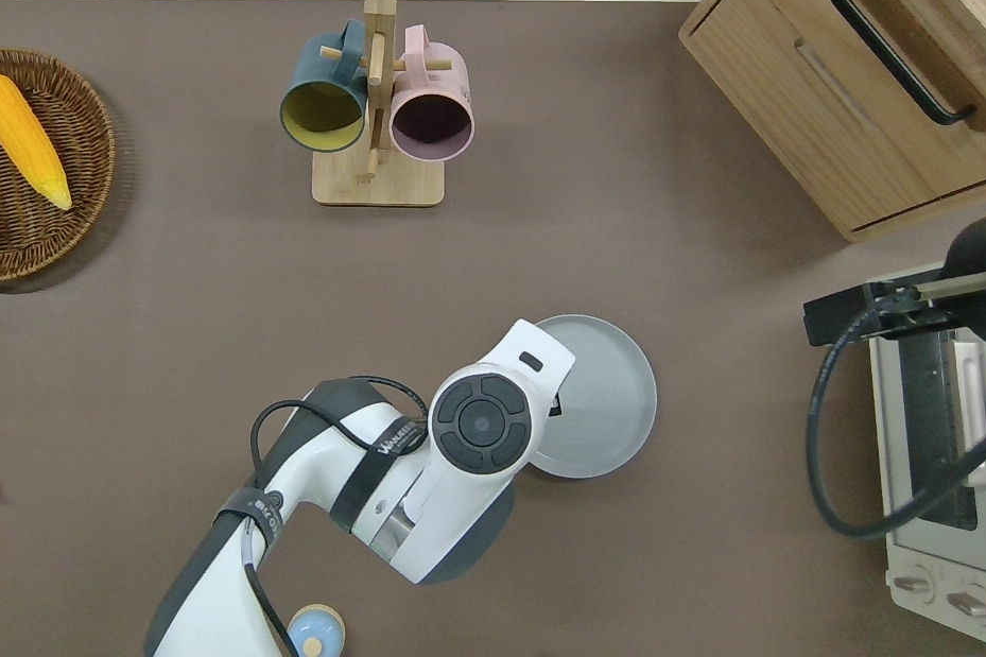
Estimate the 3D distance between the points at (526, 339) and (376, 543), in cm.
22.4
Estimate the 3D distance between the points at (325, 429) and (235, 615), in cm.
15.4
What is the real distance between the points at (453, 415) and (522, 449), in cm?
5.3
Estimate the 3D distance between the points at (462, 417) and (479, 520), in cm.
8.6
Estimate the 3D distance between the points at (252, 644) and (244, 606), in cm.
2.5
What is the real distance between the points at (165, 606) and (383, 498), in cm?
16.7
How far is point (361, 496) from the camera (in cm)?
55.0
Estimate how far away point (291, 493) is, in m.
0.52
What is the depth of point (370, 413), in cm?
57.3
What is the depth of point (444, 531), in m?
0.53
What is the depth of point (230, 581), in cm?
45.4
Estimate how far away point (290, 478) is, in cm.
52.8
